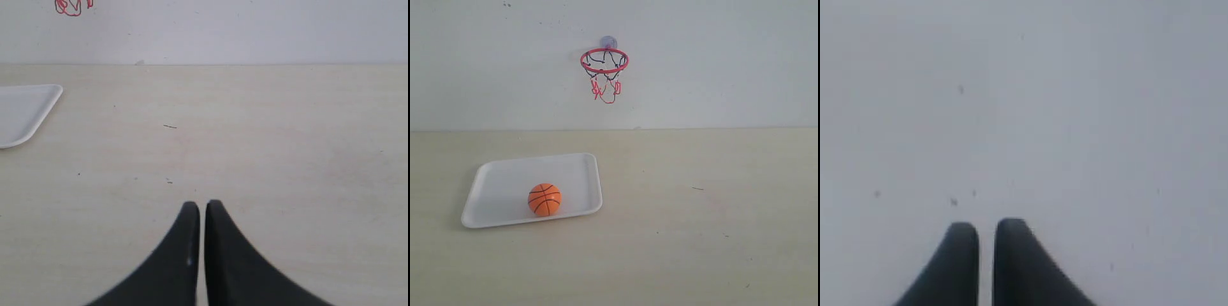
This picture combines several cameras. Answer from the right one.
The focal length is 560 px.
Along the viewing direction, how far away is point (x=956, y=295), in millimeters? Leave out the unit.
85
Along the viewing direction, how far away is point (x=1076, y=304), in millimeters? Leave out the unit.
84
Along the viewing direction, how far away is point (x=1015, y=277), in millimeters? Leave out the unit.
93
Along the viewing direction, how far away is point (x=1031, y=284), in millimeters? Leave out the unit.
89
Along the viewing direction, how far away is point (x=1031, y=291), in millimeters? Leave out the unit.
86
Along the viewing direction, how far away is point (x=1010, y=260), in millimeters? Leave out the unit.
99
